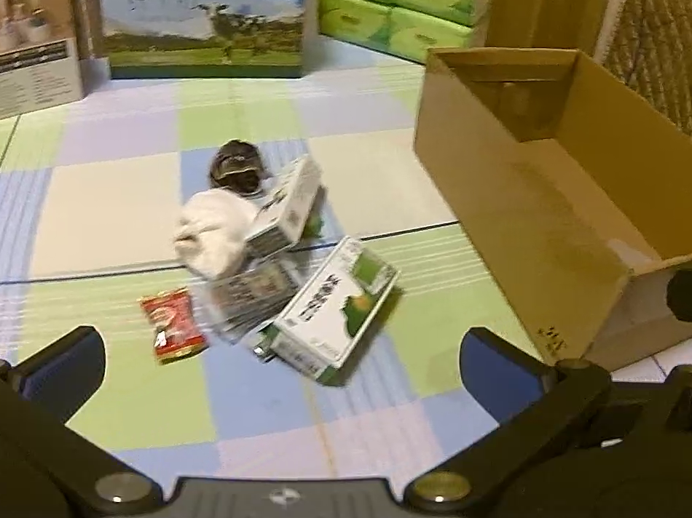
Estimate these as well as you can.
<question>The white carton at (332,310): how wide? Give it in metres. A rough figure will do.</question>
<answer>0.05</answer>
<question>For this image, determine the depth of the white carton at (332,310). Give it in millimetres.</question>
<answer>385</answer>
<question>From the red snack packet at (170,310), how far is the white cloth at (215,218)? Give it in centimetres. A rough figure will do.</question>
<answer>9</answer>
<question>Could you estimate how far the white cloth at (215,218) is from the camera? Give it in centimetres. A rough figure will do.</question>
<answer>45</answer>
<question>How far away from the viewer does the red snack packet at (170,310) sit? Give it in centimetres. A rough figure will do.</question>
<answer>41</answer>
